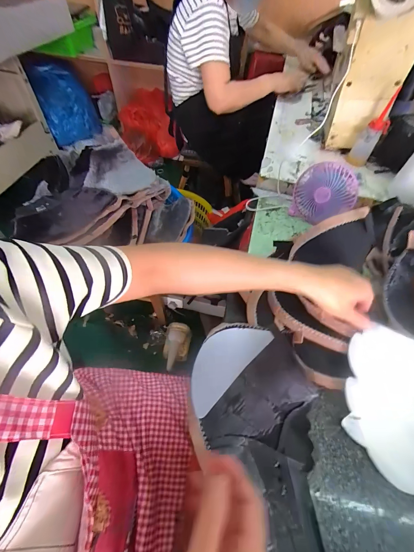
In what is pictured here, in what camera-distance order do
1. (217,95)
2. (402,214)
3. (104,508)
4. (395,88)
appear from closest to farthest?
(104,508), (402,214), (395,88), (217,95)

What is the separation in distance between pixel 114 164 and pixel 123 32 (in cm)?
91.4

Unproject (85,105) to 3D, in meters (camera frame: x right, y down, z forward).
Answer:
(-0.699, -0.983, 1.454)

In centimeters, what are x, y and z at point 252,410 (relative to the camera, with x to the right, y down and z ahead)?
(6.0, 17.9, 33.5)

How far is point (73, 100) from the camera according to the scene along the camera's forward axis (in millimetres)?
1412

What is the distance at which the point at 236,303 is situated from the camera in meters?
0.448

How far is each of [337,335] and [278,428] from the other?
0.164 metres

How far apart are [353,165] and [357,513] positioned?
2.506ft

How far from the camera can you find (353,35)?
542 millimetres

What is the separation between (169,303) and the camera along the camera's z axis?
1.039 metres

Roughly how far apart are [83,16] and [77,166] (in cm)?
110.2

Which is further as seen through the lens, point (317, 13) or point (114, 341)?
point (317, 13)

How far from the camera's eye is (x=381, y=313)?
421mm

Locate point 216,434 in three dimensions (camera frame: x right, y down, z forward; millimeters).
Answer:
(12, 206, 328)

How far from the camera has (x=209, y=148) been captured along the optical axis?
3.893ft

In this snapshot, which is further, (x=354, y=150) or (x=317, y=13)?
(x=317, y=13)

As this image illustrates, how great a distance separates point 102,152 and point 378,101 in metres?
0.697

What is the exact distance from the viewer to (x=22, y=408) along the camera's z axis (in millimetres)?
201

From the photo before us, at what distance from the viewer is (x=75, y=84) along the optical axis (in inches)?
54.93

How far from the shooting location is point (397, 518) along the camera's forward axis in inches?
11.70

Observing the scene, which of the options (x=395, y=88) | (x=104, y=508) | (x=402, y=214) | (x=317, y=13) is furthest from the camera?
(x=317, y=13)

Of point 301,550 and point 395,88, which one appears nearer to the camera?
point 301,550

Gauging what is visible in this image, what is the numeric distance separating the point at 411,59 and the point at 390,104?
8.9 cm
